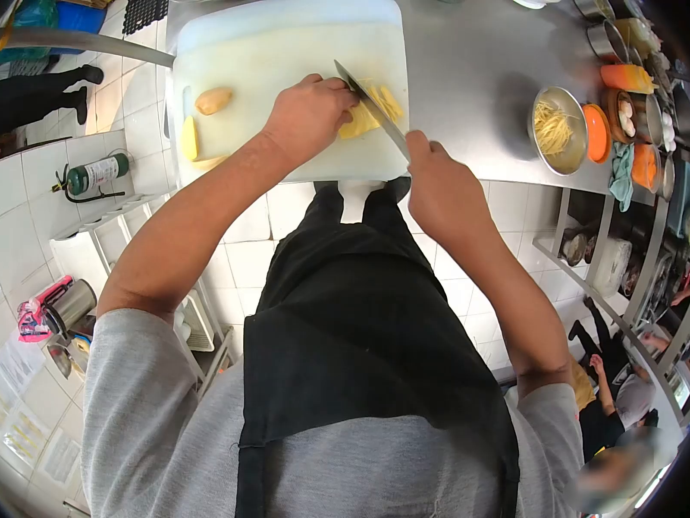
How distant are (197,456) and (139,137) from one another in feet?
5.668

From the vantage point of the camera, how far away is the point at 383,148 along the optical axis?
1.274ft

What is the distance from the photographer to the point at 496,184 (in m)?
1.231

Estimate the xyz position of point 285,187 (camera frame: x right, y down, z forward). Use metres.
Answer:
(-0.290, -0.352, 1.258)

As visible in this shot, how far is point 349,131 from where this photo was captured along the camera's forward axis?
362 mm

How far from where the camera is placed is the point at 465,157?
0.408 m

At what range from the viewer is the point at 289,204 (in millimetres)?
1272

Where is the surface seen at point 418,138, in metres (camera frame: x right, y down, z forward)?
(0.086, -0.137, 0.274)

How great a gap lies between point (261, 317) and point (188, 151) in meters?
0.317

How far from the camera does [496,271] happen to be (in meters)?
0.246

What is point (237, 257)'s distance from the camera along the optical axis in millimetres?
1429

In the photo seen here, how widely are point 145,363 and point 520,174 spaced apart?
631mm

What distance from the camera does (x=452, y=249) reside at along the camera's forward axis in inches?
10.21

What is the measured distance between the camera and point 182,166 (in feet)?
1.225

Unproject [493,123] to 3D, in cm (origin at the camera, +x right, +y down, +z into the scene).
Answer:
(28.9, -25.5, 40.0)
